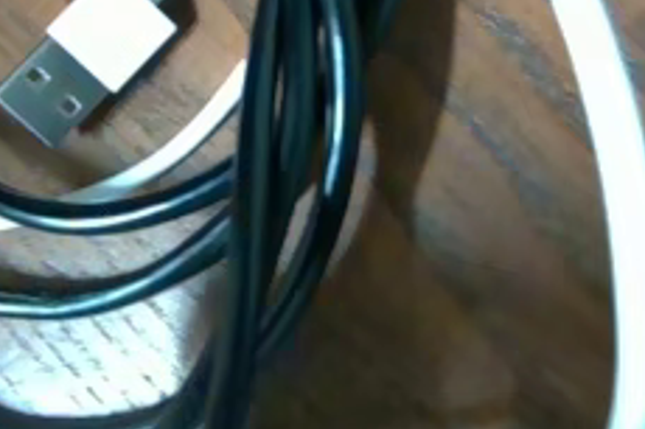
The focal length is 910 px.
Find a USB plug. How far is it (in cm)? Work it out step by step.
Pixel: (110, 29)
Edges: (49, 25), (115, 91)
Size in the image = √((115 − 49)² + (91 − 25)²) = 93 px
Physical size ≈ 1.5 cm
Depth = focal length × physical size / size in the image = 910 × 1.5 / 93 = 14.7 cm
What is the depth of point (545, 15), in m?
0.126
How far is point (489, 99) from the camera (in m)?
0.126
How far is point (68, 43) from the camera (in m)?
0.139
